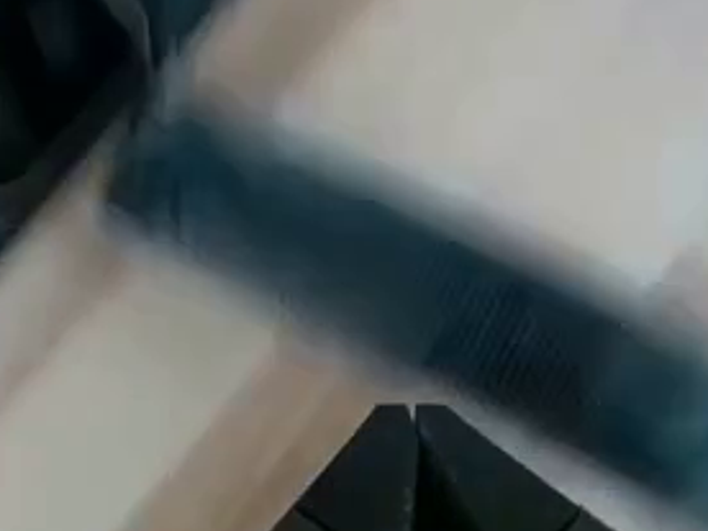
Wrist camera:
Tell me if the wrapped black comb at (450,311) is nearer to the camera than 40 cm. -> yes
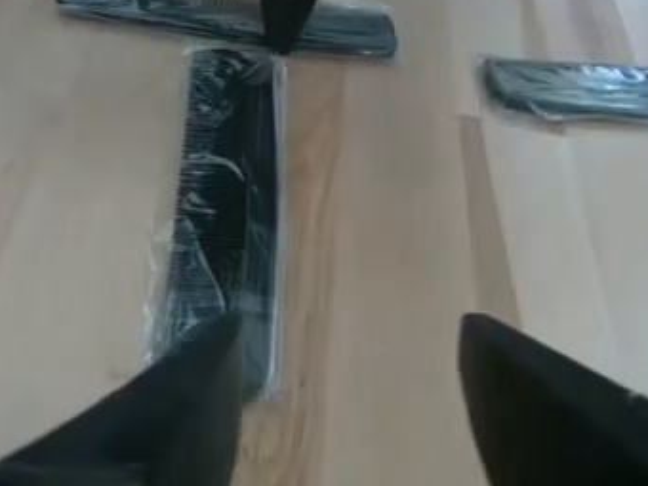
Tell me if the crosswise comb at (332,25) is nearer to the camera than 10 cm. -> no
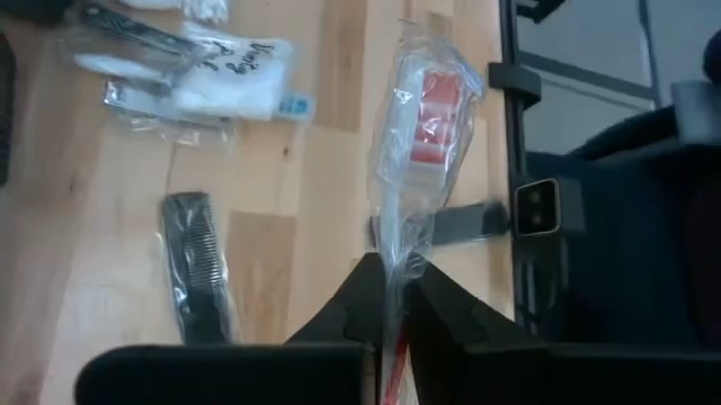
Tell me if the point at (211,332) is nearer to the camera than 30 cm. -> yes
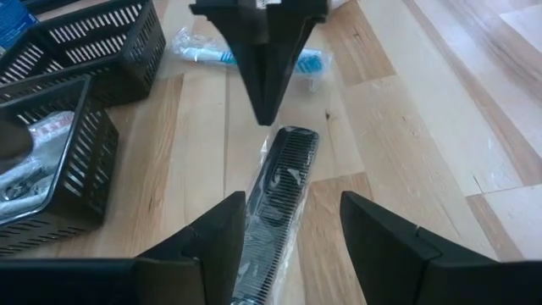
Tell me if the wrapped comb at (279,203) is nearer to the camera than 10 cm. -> no
